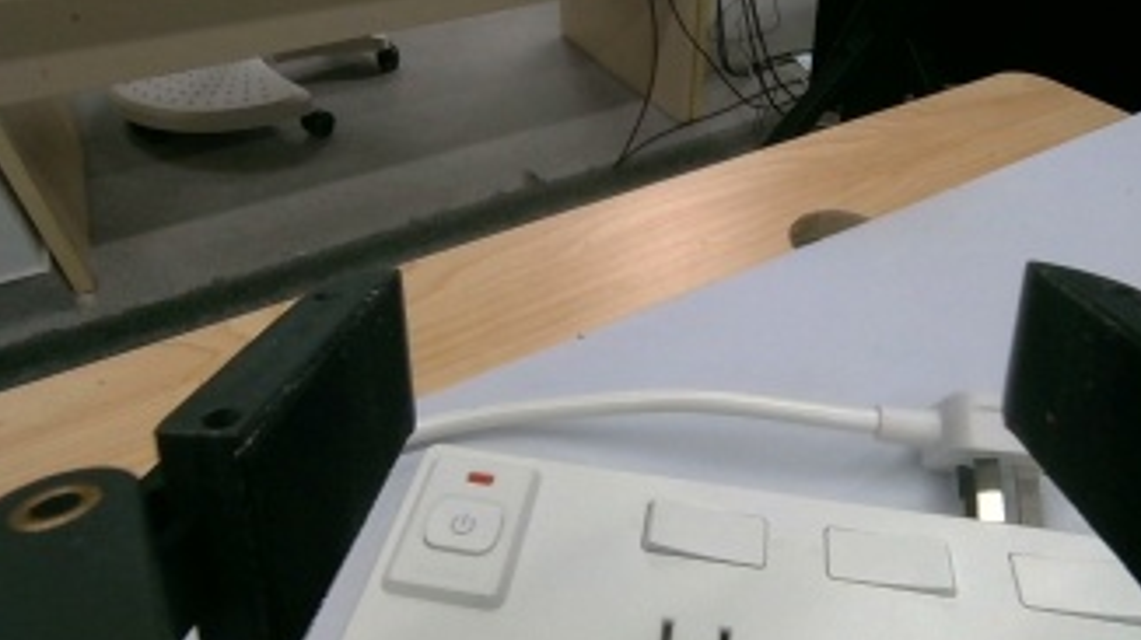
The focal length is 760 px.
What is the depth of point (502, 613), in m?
0.169
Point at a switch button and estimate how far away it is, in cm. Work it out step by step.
Position in the image: (463, 526)
Opposite edges: (428, 518), (497, 532)
Span in the image = √((497 - 428)² + (532 - 518)²) = 70 px
Actual span ≈ 1.7 cm
Depth = focal length × actual span / span in the image = 760 × 1.7 / 70 = 18.5 cm
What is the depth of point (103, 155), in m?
1.583
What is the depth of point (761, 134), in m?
1.668
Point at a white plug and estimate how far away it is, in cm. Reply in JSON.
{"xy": [978, 449], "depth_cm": 20.2}
